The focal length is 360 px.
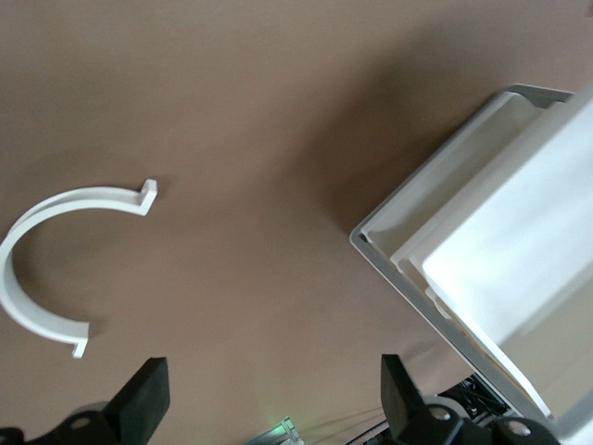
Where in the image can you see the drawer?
(435, 233)

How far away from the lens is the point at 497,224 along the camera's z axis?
1.055 feet

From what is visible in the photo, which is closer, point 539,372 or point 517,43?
point 539,372

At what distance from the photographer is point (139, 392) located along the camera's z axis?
0.123 metres

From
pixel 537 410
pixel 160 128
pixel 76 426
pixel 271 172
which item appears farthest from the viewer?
pixel 271 172

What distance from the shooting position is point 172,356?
1.439 feet

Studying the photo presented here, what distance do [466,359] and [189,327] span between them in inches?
11.85

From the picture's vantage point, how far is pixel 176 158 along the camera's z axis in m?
0.328

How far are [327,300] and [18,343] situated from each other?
352 mm

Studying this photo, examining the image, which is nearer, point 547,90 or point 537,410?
point 537,410

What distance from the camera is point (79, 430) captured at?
99 millimetres

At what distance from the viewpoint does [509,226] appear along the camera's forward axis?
321mm

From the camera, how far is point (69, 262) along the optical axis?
33.3cm

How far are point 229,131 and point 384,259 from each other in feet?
0.718

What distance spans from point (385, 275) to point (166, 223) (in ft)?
0.772

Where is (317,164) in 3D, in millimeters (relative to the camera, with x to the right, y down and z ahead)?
(19, -67, 391)

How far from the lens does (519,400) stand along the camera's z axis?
0.855 feet

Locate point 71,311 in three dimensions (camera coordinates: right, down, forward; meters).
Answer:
(-0.229, 0.085, 0.357)
